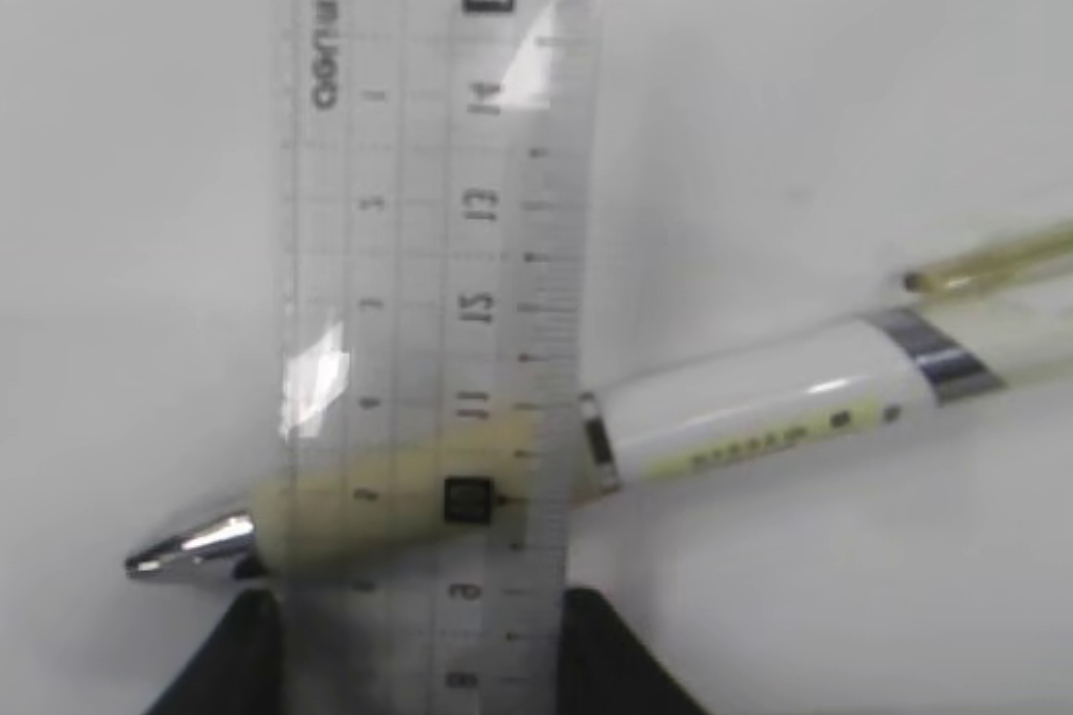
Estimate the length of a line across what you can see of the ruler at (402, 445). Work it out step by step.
True span ≈ 2.9 cm
Endpoints: (288, 445), (577, 447)
Span in pixels = sqrt((577 - 288)^2 + (447 - 445)^2) = 289 px
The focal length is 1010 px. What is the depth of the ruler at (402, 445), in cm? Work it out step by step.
Distance from the camera = focal length * true span / span in pixels = 1010 * 2.9 / 289 = 10.1 cm
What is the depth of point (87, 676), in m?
0.124
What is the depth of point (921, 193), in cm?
10.8
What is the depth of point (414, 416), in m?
0.099
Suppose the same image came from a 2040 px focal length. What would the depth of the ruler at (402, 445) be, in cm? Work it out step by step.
Distance from the camera = focal length * true span / span in pixels = 2040 * 2.9 / 289 = 20.5 cm
